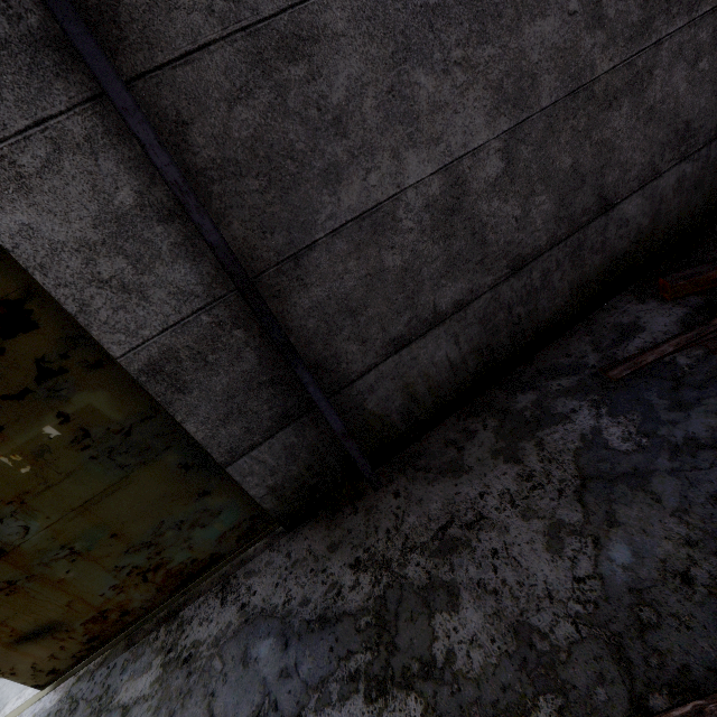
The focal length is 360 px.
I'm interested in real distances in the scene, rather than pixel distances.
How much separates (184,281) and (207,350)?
1.82 ft

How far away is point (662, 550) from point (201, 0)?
461 centimetres

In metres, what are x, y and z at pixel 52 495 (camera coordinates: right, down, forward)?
(-2.57, 1.15, 3.00)

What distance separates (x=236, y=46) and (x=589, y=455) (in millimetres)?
4121

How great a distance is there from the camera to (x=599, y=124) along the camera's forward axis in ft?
11.8

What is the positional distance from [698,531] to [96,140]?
184 inches

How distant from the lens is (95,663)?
12.0ft

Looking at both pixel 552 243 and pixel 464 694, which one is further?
pixel 552 243

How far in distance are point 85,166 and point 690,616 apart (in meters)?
4.60

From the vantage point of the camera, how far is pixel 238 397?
10.2 ft

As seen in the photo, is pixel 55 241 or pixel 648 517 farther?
pixel 648 517

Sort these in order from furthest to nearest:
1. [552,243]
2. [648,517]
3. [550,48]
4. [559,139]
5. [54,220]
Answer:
[552,243] > [559,139] > [550,48] > [648,517] > [54,220]

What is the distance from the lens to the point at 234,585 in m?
3.69

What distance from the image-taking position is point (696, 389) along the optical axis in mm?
3271

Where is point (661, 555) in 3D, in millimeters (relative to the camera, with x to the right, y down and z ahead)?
(2089, 1355, 2471)

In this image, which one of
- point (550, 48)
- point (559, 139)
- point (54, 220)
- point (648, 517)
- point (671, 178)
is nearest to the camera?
point (54, 220)

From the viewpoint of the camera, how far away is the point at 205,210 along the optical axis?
2.30 metres

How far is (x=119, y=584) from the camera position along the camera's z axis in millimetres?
3557

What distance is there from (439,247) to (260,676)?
3.99 metres

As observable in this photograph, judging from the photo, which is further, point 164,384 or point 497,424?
point 497,424

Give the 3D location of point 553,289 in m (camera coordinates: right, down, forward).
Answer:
(2.27, -0.80, 4.17)

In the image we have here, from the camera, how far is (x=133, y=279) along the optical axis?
2.49m

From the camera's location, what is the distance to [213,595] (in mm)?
3705
